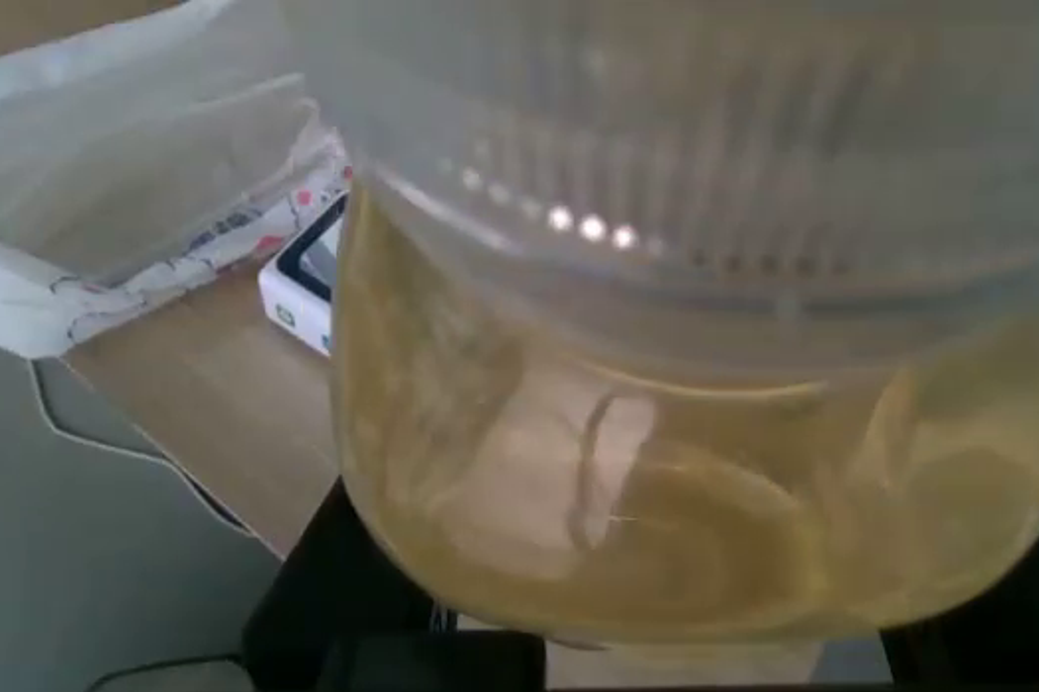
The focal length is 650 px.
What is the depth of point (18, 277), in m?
0.448
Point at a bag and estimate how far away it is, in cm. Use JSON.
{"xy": [151, 155], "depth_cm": 54.8}
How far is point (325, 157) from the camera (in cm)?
62.1
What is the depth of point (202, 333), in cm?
53.2
